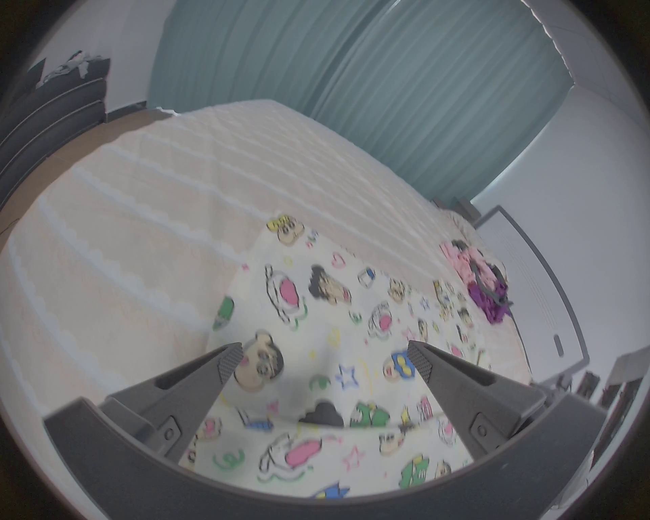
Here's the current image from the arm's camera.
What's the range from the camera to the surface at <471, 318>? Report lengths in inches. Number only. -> 14.1
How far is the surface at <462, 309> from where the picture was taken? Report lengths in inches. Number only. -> 15.1
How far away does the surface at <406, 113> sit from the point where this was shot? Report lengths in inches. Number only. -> 39.9
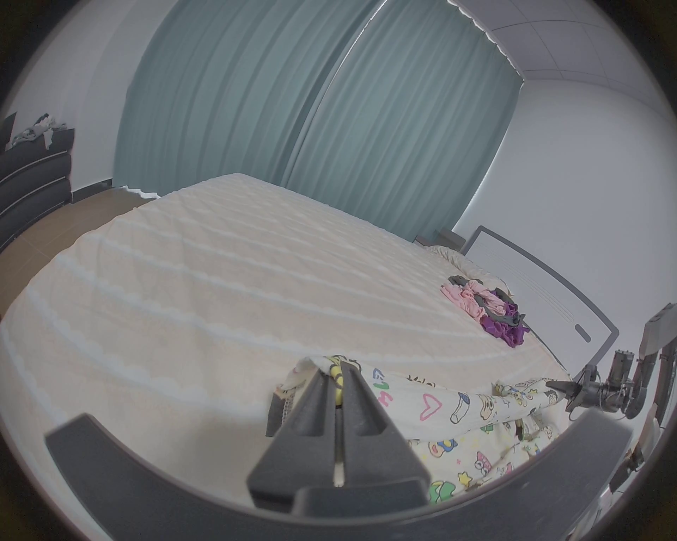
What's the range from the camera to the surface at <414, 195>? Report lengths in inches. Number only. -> 59.8
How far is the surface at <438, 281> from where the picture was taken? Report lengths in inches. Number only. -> 29.0
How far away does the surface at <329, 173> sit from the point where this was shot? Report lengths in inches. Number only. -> 50.9
